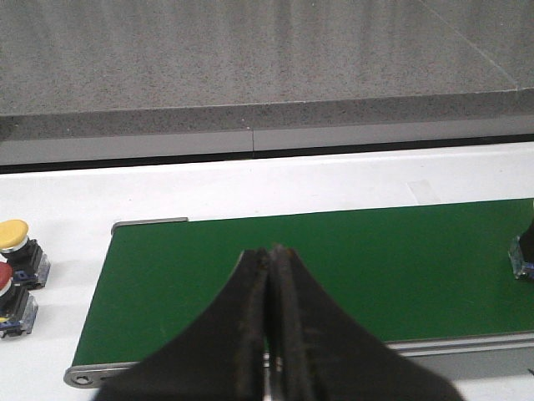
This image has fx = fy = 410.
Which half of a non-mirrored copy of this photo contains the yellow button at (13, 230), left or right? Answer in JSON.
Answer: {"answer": "left"}
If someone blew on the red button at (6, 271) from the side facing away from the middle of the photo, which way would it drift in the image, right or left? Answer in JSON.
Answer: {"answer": "right"}
